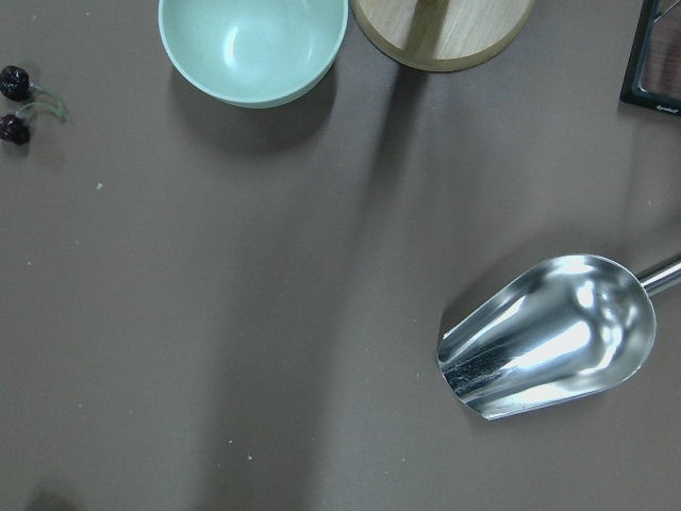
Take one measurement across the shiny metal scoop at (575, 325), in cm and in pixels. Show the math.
Physical size ≈ 15.1 cm
Opposite edges: (439, 363), (652, 304)
Size in the image = √((652 − 439)² + (363 − 304)²) = 221 px
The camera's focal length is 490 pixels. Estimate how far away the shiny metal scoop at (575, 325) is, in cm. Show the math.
Distance = focal length × physical size / size in the image = 490 × 15.1 / 221 = 33.5 cm
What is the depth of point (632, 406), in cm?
37.2
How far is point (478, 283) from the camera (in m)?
0.383
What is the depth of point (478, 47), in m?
0.385
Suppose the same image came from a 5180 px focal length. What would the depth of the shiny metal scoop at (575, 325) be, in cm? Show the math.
Distance = focal length × physical size / size in the image = 5180 × 15.1 / 221 = 353.9 cm
